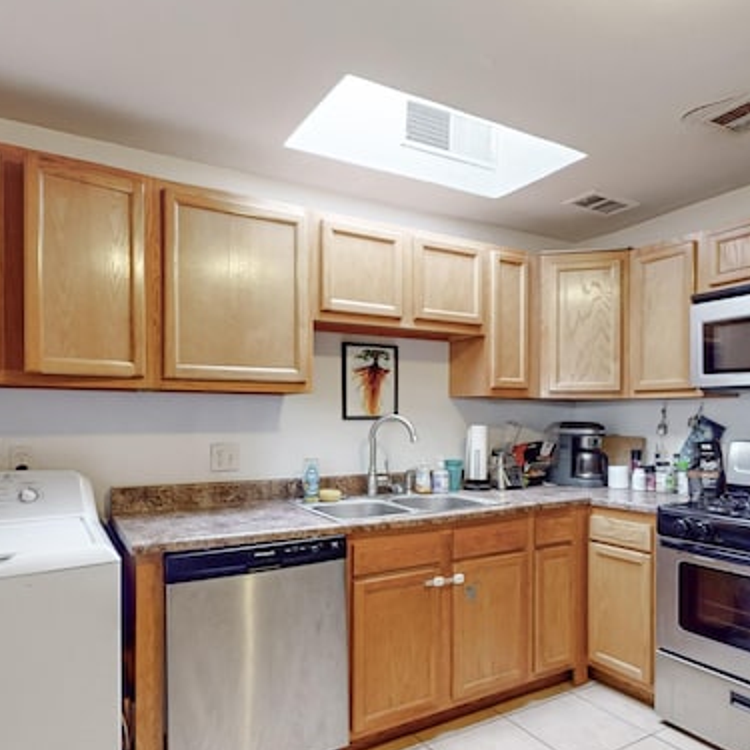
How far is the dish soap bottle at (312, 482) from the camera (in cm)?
279.9
